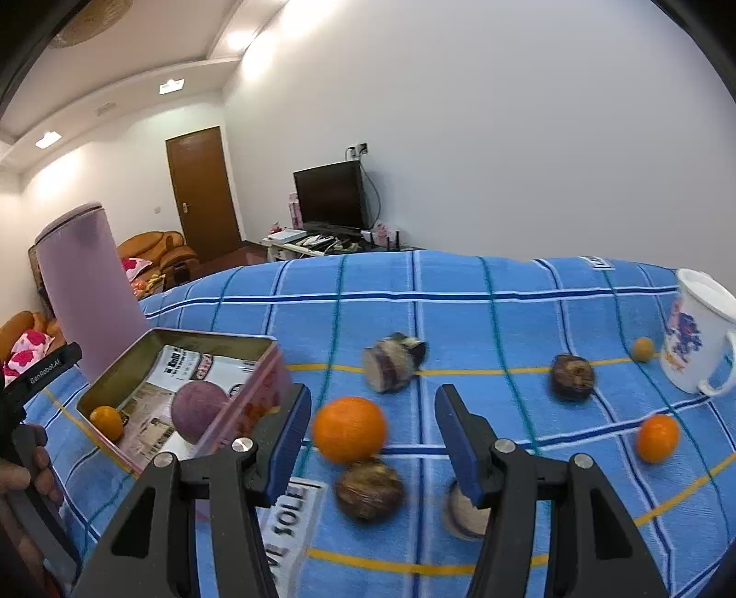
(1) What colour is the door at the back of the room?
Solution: The door is brown.
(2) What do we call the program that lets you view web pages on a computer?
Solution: A web browser
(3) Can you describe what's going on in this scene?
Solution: A two-fingered gripper is reaching over a table covered with a cloth, where several fruits are spread out near an open tin and a mug. Behind the table is a room with a television, a wooden door and some brown seating. Part of another gripper held in a hand shows at the left edge.
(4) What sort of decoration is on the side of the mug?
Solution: A floral design
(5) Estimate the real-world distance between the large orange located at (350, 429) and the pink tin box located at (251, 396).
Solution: about 7.6 cm
